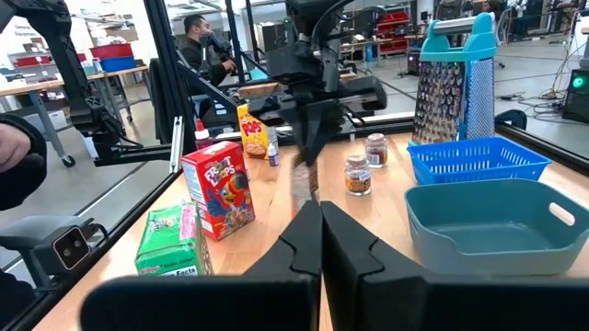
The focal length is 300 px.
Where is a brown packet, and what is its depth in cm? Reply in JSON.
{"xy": [304, 174], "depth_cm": 37.2}
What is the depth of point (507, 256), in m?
0.27
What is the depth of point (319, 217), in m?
0.09
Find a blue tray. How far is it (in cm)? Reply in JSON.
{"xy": [483, 159], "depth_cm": 48.6}
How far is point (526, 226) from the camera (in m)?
0.35
